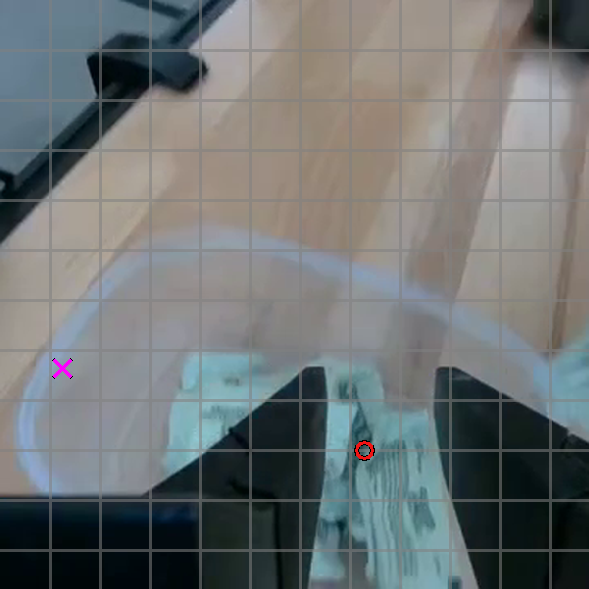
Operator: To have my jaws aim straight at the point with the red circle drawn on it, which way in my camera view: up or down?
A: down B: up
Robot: A
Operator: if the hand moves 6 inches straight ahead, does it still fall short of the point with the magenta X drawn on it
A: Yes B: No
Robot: B
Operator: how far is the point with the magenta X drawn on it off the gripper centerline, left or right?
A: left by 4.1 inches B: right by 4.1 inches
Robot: A
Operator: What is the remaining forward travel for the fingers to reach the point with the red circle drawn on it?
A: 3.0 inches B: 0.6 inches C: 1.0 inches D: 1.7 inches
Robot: D
